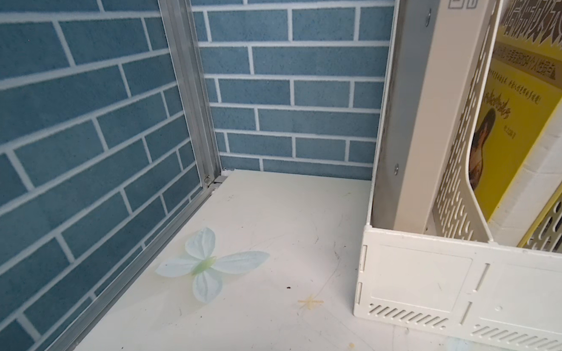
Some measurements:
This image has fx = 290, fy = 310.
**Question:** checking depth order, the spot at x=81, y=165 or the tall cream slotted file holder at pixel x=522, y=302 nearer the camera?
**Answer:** Should be the tall cream slotted file holder at pixel x=522, y=302.

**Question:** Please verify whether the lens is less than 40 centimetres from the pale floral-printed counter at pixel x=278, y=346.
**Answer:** yes

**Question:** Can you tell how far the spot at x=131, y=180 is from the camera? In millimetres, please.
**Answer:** 396 millimetres.

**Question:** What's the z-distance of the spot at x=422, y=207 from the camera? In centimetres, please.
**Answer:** Approximately 18.5 centimetres.

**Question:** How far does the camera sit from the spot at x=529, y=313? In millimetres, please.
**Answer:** 179 millimetres or so.

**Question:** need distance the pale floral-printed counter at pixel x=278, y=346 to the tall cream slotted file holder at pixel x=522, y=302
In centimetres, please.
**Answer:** That's roughly 18.2 centimetres.

